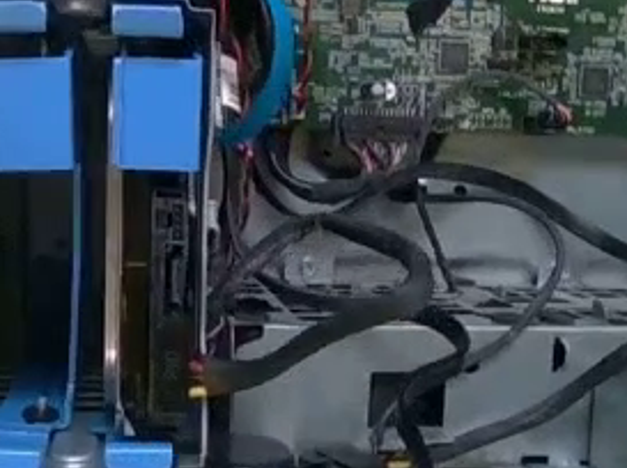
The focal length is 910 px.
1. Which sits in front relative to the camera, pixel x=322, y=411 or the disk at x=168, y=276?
The disk at x=168, y=276
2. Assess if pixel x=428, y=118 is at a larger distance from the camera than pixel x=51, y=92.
Yep
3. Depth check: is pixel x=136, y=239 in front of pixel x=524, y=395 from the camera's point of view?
Yep
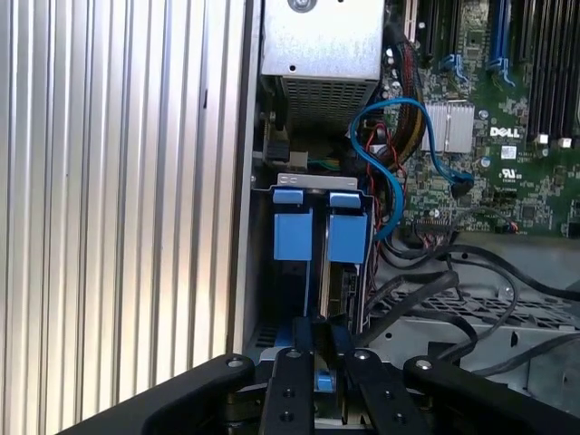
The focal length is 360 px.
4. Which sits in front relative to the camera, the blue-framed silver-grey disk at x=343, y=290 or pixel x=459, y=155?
The blue-framed silver-grey disk at x=343, y=290
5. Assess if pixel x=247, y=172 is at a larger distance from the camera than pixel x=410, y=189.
Nope
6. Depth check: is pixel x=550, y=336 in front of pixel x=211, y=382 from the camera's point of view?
Nope
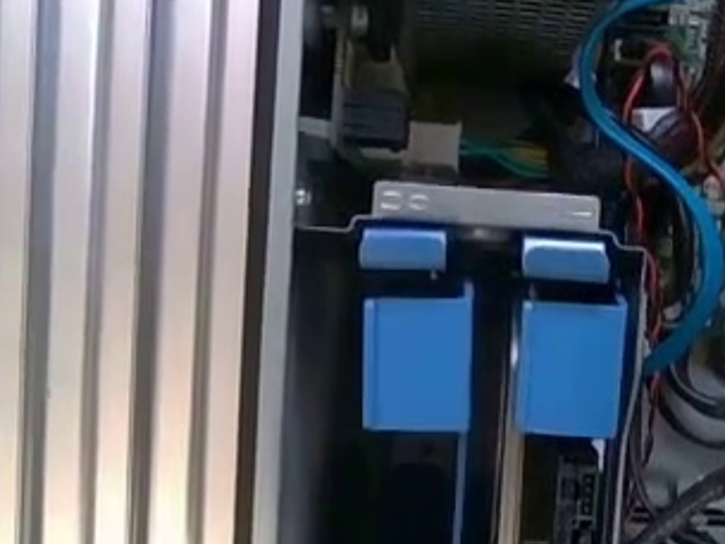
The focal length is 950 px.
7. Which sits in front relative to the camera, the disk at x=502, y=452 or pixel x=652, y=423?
The disk at x=502, y=452
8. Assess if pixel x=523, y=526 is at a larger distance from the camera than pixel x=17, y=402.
Nope
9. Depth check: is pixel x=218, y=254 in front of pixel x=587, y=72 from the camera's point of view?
Nope
